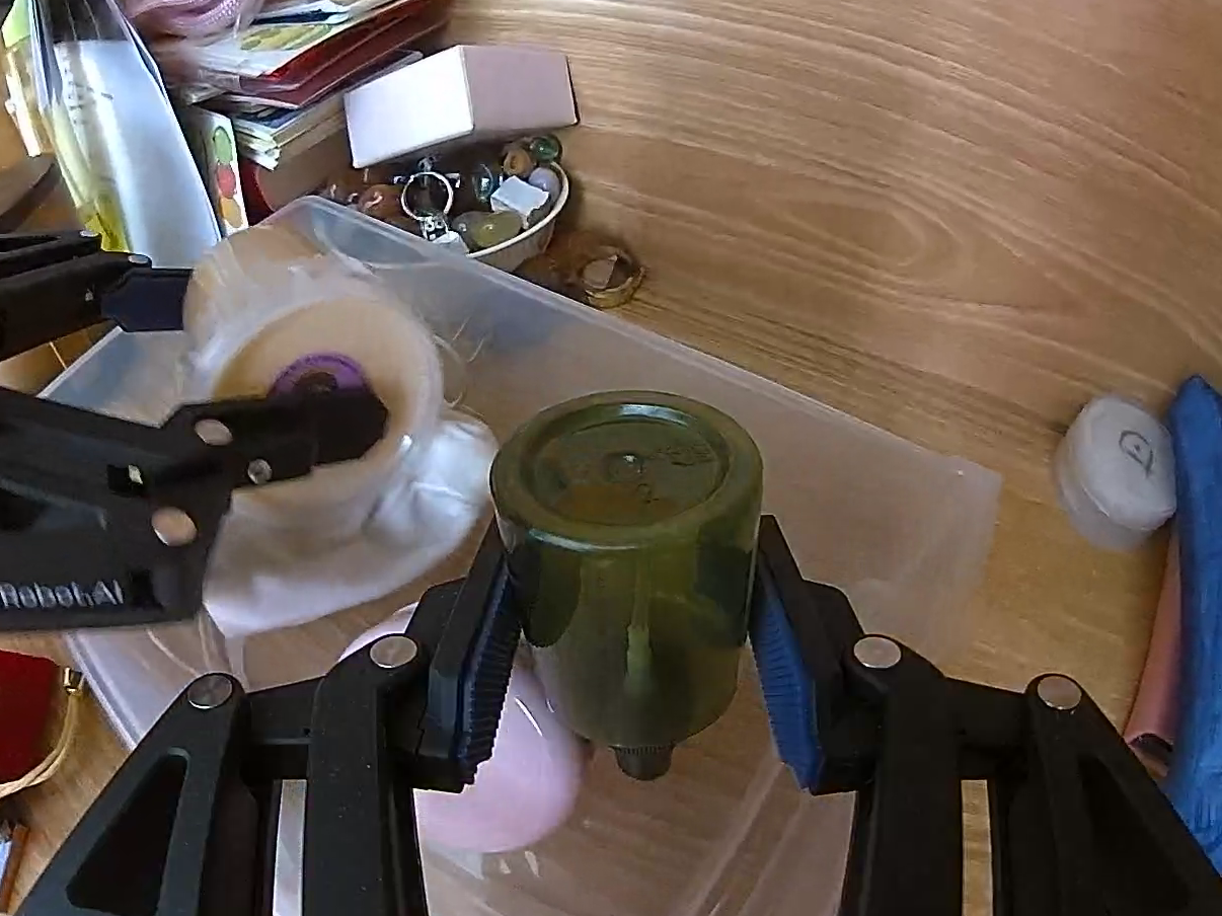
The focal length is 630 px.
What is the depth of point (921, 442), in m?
0.24
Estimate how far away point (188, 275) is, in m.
0.14
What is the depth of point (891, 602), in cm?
17.0
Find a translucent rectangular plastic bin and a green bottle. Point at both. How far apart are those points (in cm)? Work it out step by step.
Translucent rectangular plastic bin: pixel (680, 898), depth ≈ 12.7 cm
Green bottle: pixel (629, 501), depth ≈ 9.7 cm
Gap in the image plane ≈ 12.2 cm
Depth gap = 12.7 − 9.7 = 3.0 cm
Straight-line distance = √(gap in the image plane² + depth gap²) = √(12.2² + 3.0²) = 12.6 cm
